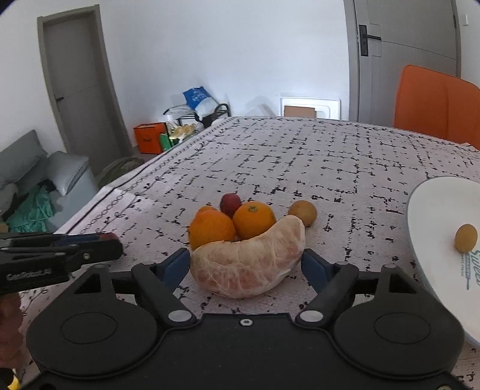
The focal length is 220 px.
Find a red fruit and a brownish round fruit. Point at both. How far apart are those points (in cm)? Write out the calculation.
Red fruit: at (230, 202), depth ~ 22.0 cm
Brownish round fruit: at (302, 209), depth ~ 19.5 cm
Gap in the image plane ~ 6.5 cm
Depth gap = 22.0 - 19.5 = 2.5 cm
Straight-line distance = sqrt(gap in the image plane**2 + depth gap**2) = sqrt(6.5**2 + 2.5**2) = 7.0 cm
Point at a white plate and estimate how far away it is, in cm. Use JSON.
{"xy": [434, 253], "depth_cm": 13.6}
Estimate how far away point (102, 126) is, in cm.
209.9
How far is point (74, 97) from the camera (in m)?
1.679
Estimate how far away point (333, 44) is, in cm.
119.4
